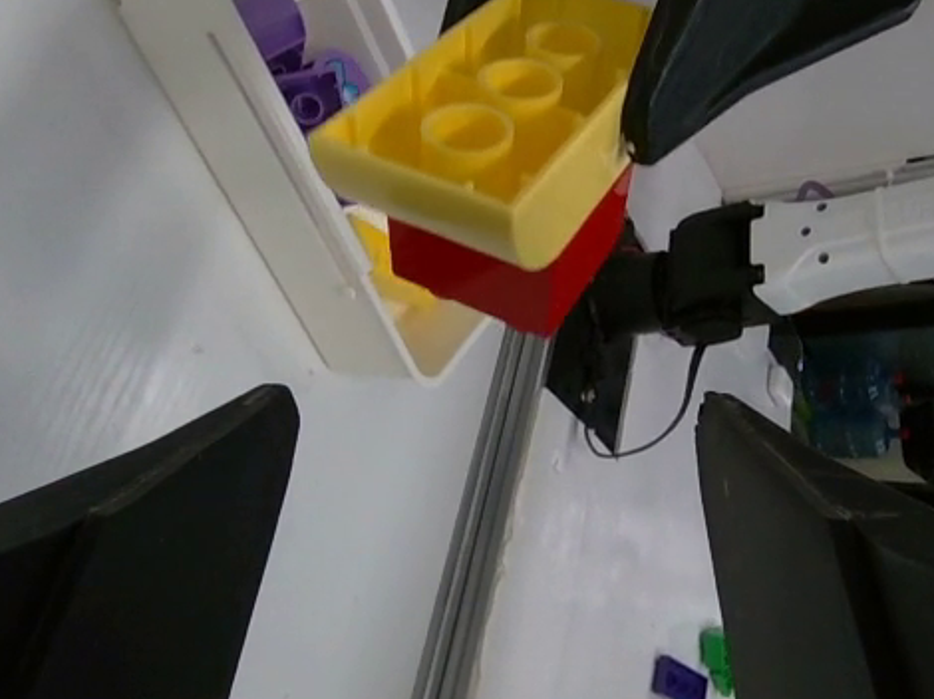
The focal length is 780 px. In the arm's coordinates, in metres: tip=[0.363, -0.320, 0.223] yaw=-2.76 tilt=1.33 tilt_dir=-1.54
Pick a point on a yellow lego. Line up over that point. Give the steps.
Yellow lego: pixel (487, 145)
Going straight down, the gripper lands at: (6, 459)
Gap right in the image ≈ -0.037 m (as if seen from straight overhead; perspective puts the point's pixel right of the landing spot)
Gap up in the image ≈ 0.031 m
Image right, in the arm's axes = (cos(yaw), sin(yaw)) = (cos(-2.76), sin(-2.76)) = (-0.928, -0.372)
Image up, in the arm's axes = (-sin(yaw), cos(yaw)) = (0.372, -0.928)
Move = gap right × image right + gap up × image up = -0.037 × (-0.928, -0.372) + 0.031 × (0.372, -0.928) = (0.046, -0.015) m
Target = tip + move = (0.363, -0.320) + (0.046, -0.015) = (0.409, -0.335) m
Length of the move = √(0.046² + (-0.015)²) = 0.048 m
Lined up before the move (within 0.02 m)? 0.048 ≥ 0.02, so no
